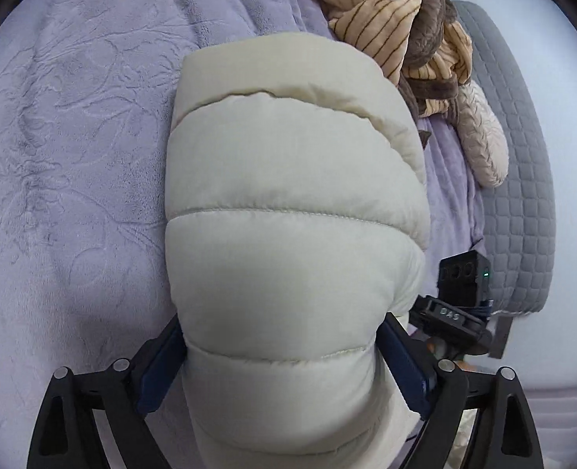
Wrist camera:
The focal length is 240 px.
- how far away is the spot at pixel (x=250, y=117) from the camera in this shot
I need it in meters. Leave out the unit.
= 0.080
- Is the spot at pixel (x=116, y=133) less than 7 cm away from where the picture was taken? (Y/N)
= N.
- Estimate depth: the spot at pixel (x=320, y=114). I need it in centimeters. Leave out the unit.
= 8.3
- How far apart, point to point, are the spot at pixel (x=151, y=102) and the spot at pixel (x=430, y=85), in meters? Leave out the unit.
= 0.456
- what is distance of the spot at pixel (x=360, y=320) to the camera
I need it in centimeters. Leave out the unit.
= 8.1
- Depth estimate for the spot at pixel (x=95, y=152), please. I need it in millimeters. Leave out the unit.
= 96
